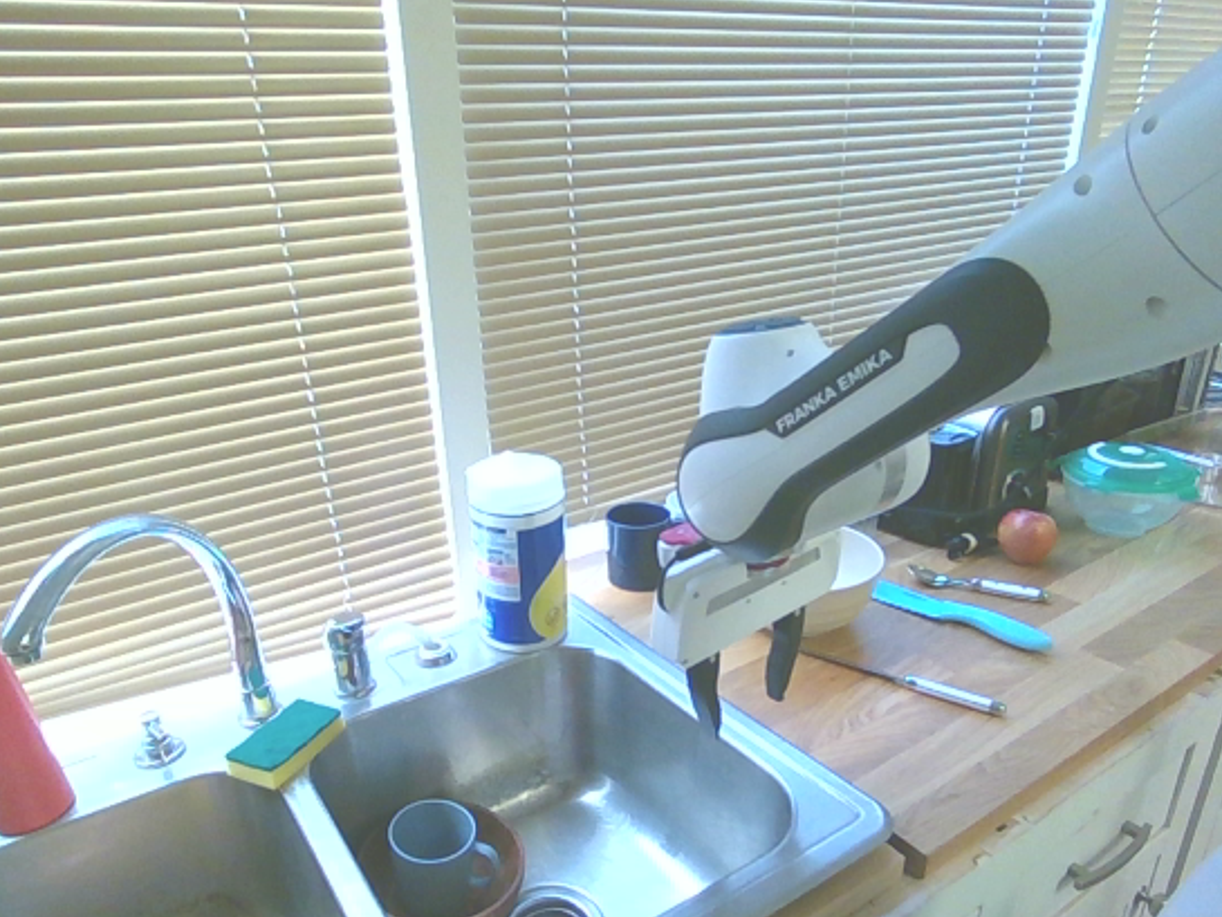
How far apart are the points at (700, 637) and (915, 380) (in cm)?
30.9
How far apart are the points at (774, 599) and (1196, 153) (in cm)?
44.3
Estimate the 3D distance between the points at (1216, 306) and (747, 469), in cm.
23.2
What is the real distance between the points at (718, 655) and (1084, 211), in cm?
42.9
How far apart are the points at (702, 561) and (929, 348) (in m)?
0.29
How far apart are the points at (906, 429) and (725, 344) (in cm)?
20.9
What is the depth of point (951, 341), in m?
0.43
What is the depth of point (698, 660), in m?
0.72
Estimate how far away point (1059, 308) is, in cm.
40.1
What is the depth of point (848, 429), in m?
0.48
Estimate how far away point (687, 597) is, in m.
0.67
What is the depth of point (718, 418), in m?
0.56
